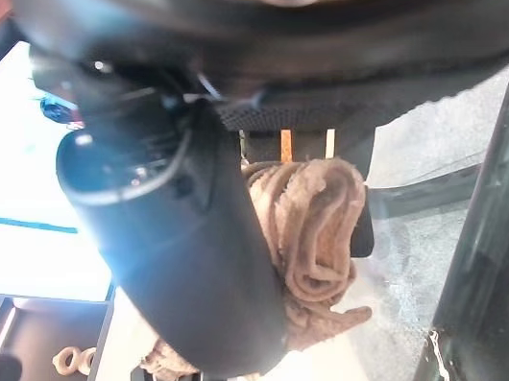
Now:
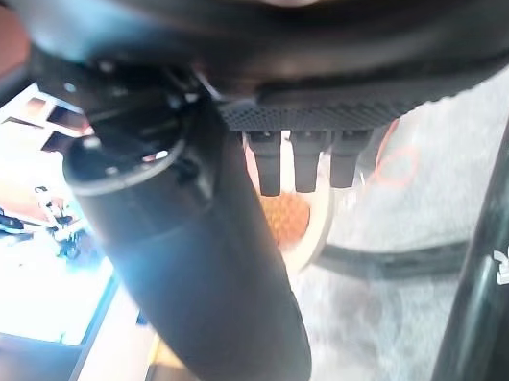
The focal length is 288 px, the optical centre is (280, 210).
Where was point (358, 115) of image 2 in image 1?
on the gripper
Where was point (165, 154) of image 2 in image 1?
moved
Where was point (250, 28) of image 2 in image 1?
on the gripper
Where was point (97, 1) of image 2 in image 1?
on the gripper
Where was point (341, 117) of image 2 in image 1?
on the gripper
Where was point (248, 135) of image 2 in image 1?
on the gripper
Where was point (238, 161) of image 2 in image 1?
on the gripper
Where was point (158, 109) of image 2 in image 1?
on the gripper
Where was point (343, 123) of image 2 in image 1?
on the gripper
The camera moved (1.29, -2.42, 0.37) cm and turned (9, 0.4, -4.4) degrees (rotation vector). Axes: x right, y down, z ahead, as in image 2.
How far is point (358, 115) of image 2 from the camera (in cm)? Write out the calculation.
Match in image 1: it moves with the camera, so can't triangulate
Depth ≈ 6.8 cm
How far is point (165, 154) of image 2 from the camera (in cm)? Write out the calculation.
Match in image 1: it moved, so can't triangulate
Depth ≈ 5.0 cm
